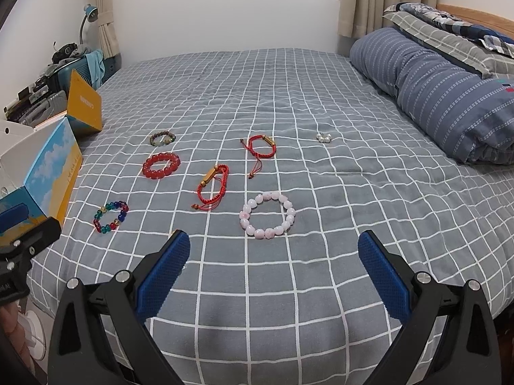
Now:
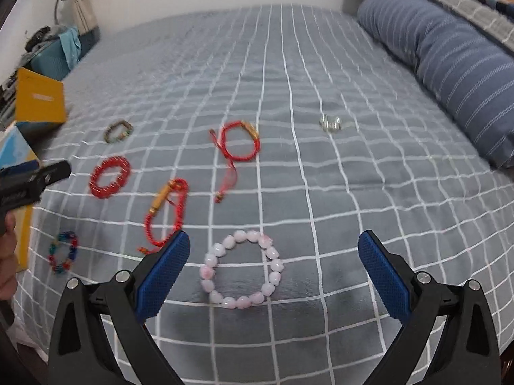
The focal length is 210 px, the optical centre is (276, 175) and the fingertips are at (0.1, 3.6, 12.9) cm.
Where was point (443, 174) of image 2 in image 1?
[410, 166]
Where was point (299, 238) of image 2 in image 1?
[305, 198]
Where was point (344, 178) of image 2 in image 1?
[333, 168]
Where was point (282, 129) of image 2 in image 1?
[291, 140]
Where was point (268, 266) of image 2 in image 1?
[285, 214]
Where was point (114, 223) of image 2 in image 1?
[168, 192]
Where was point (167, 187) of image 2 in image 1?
[213, 169]
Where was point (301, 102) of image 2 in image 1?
[303, 125]
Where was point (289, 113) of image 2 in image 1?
[294, 131]
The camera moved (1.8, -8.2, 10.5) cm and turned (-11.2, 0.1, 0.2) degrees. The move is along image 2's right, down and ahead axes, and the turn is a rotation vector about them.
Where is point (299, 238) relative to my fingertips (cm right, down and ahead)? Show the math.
Match in image 1: (305, 198)
Lens distortion: small
With the camera's turn undone = (305, 198) rotated by (11.2, -0.1, -0.2) degrees = (305, 157)
Shift in y = 157 − 238 = -81 px
Pixels from centre = 157 − 175 = -18 px
Depth = (focal length × move down − pixels from centre × move ahead) ÷ shift = (210 × (-8.2) − (-18) × 10.5) ÷ (-81) = (-1722 − (-189)) ÷ (-81) = -1533 ÷ (-81) = 18.9 cm
Right of the camera ≈ 2.2 cm
Down from the camera ≈ 6.0 cm
Offset = (right, down, depth) − fingertips = (2.2, 6.0, 18.9) − (0.1, 3.6, 12.9) = (2.1, 2.4, 6.0) cm
If I closed now, would that point be between the fingertips? no
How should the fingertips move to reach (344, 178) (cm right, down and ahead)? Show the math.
Match in image 1: (333, 168)
Lens distortion: small
With the camera's turn undone = (333, 168) rotated by (11.2, -0.1, -0.2) degrees = (334, 126)
Shift in y = 126 − 178 = -52 px
Pixels from centre = 126 − 175 = -49 px
Depth = (focal length × move down − pixels from centre × move ahead) ÷ shift = (210 × (-8.2) − (-49) × 10.5) ÷ (-52) = (-1722 − (-514.5)) ÷ (-52) = -1207.5 ÷ (-52) = 23.2 cm
Right of the camera ≈ 7.9 cm
Down from the camera ≈ 0.4 cm
Offset = (right, down, depth) − fingertips = (7.9, 0.4, 23.2) − (0.1, 3.6, 12.9) = (7.8, -3.2, 10.3) cm
If I closed now, would that point be between the fingertips? no
